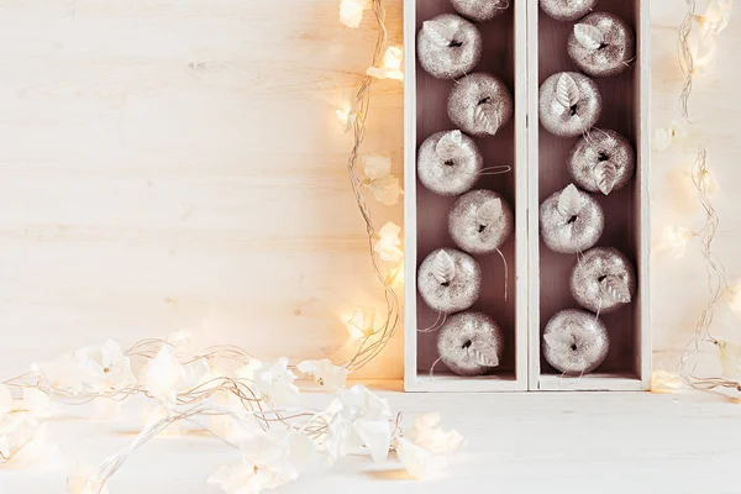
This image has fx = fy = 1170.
true distance the white petal decoration at (272, 380) to pixel (589, 117) = 332 millimetres.
Euclidean distance the glittery silver apple at (571, 221) to pixel (683, 78) = 161 millimetres.
camera range gap the glittery silver apple at (571, 221) over the white petal decoration at (272, 380) = 154 millimetres.
